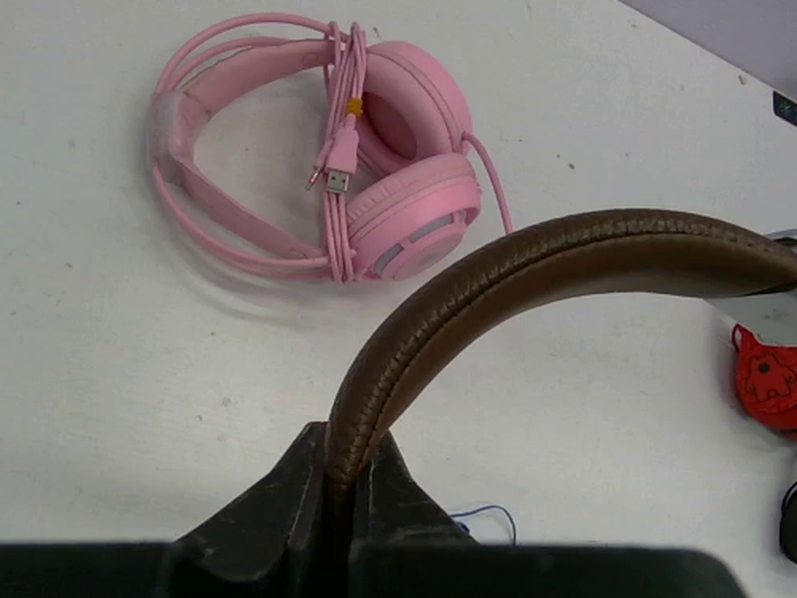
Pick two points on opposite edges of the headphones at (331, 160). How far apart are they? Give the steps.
Actual size ≈ 16.2 cm
Edge pixels: (322, 277), (341, 32)
Apparent size = √((341 − 322)² + (277 − 32)²) = 246 px
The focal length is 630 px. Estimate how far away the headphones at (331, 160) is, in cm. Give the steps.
Distance from the camera = focal length × actual size / apparent size = 630 × 16.2 / 246 = 41.5 cm
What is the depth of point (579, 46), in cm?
59.7
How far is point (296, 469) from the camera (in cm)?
11.1
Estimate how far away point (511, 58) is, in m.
0.559
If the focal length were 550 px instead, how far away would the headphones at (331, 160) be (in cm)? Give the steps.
Distance from the camera = focal length × actual size / apparent size = 550 × 16.2 / 246 = 36.2 cm
